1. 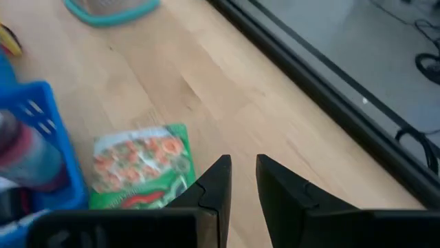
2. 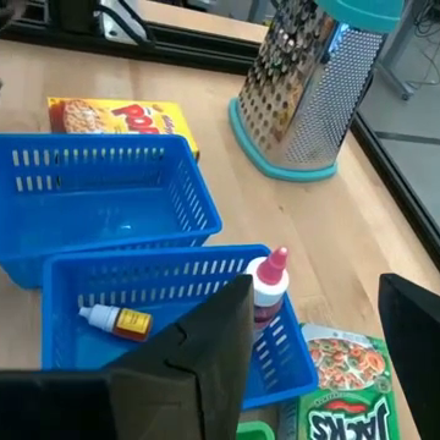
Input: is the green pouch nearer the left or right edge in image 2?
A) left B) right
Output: B
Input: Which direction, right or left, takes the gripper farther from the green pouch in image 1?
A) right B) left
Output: A
